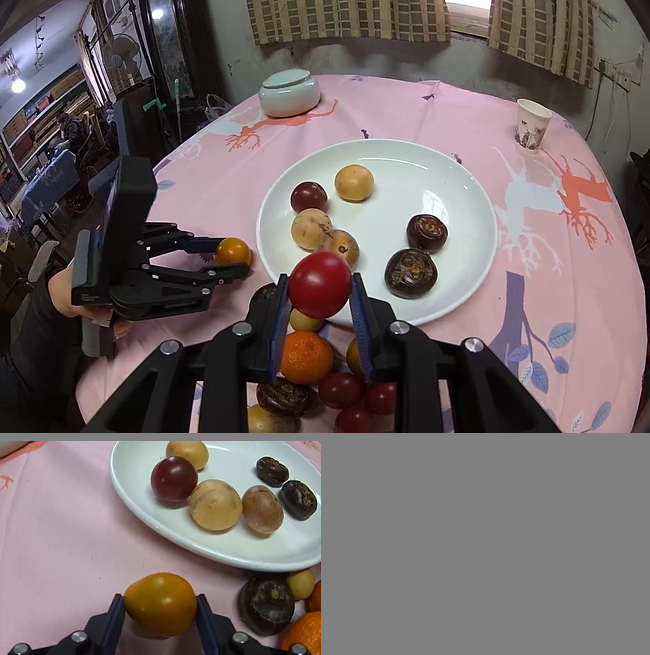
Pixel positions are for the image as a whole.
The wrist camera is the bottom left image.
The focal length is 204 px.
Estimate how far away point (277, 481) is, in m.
0.19
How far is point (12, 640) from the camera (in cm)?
10.5
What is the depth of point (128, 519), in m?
0.17
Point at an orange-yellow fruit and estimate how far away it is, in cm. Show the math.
Location: (159, 605)
Endpoints: (135, 622), (191, 585)
Apparent size = √((191 − 135)² + (622 − 585)²) = 67 px
Real size ≈ 3.6 cm
Depth = focal length × real size / apparent size = 204 × 3.6 / 67 = 11.0 cm
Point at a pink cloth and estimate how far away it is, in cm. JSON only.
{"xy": [27, 535], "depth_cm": 15.8}
